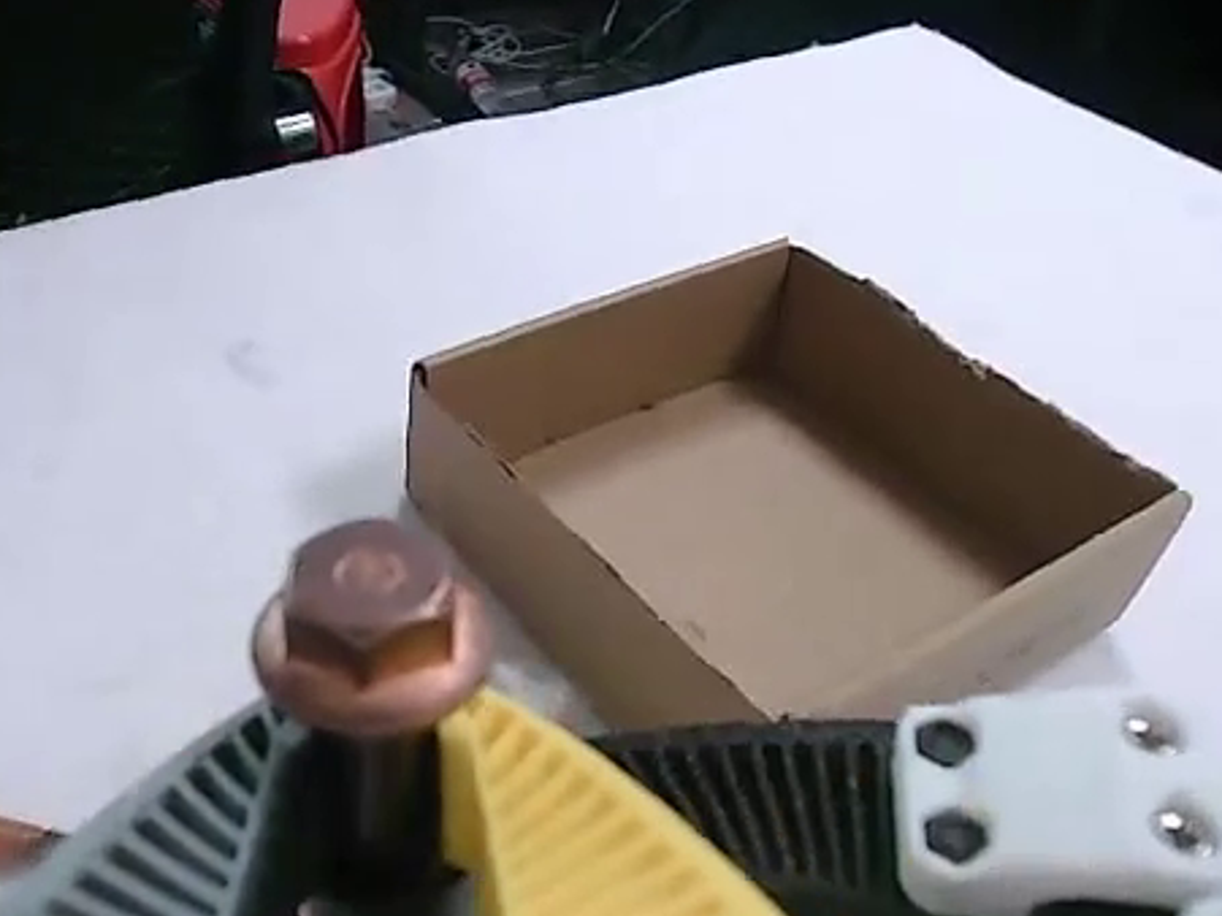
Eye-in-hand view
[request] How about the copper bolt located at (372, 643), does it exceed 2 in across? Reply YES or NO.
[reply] NO
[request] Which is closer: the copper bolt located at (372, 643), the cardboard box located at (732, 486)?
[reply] Closer: the copper bolt
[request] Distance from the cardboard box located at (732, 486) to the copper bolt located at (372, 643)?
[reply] About 28.8 cm apart.
